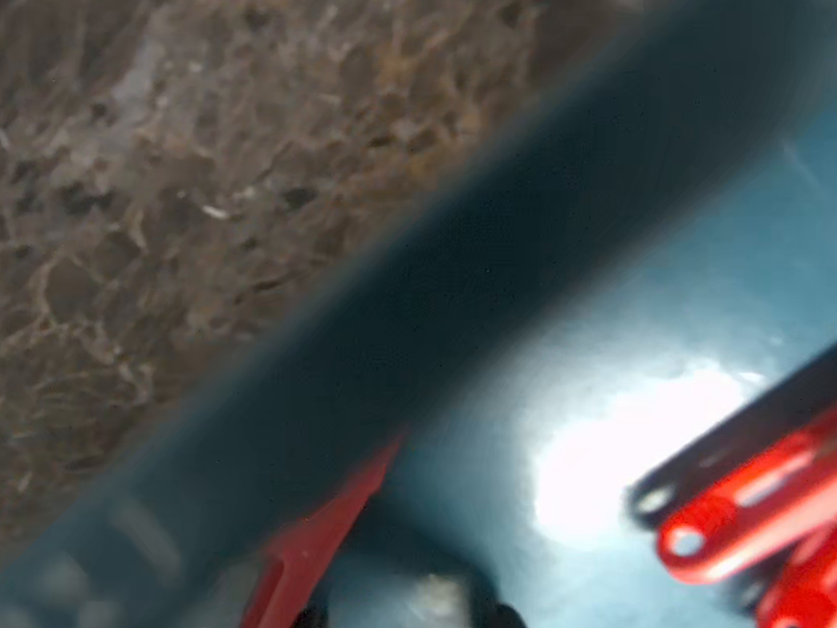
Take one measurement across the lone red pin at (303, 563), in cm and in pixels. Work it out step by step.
Real size ≈ 1.1 cm
Edge pixels: (269, 542), (323, 576)
Size in the image = √((323 − 269)² + (576 − 542)²) = 64 px
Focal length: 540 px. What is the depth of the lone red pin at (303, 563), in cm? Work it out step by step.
Distance from the camera = focal length × real size / size in the image = 540 × 1.1 / 64 = 9.3 cm
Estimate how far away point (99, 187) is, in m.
0.082
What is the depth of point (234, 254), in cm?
8.4
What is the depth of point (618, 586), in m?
0.095
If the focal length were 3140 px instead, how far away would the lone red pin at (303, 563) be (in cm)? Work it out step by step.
Distance from the camera = focal length × real size / size in the image = 3140 × 1.1 / 64 = 54.0 cm
